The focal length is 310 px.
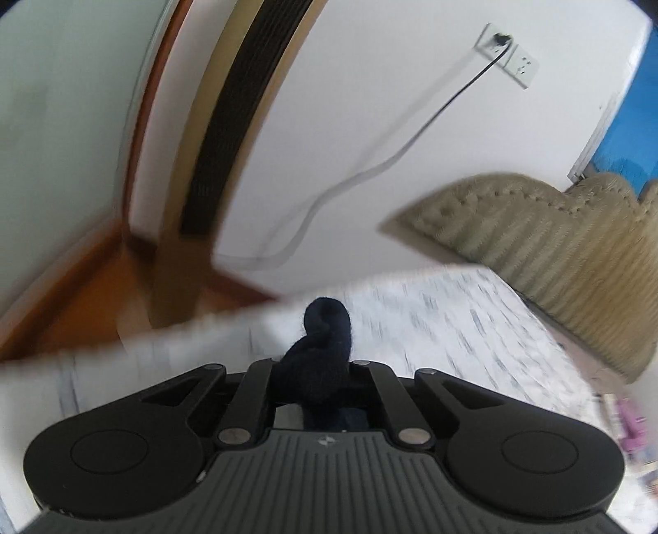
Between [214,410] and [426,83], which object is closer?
[214,410]

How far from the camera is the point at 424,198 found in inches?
28.75

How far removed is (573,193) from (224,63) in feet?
3.037

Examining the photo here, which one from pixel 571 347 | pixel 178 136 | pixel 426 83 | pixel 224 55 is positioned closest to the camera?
pixel 224 55

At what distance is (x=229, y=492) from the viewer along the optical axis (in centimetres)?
4.3

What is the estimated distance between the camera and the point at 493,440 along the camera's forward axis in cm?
5.4

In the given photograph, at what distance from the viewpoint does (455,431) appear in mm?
62

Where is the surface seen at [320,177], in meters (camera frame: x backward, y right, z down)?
(-0.719, -0.008, -0.237)

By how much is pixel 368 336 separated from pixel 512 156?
67.5 centimetres

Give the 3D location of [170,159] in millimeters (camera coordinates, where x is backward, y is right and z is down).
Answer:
(-726, -425, -320)

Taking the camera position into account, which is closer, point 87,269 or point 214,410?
point 214,410

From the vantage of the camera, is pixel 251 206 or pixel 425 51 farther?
pixel 251 206

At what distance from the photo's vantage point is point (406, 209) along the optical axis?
752mm

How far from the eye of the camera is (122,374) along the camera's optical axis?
5.84 inches

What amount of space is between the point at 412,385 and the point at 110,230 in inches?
38.19

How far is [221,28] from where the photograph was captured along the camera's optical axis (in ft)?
1.704

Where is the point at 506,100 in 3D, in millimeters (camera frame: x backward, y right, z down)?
(-565, 450, -430)

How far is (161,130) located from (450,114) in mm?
739

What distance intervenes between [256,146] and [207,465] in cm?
72.2

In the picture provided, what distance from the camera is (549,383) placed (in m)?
0.423

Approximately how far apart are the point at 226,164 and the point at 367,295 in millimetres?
328

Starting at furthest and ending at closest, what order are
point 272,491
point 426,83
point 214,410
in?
point 426,83 > point 214,410 > point 272,491

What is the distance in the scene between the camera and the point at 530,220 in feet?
2.262
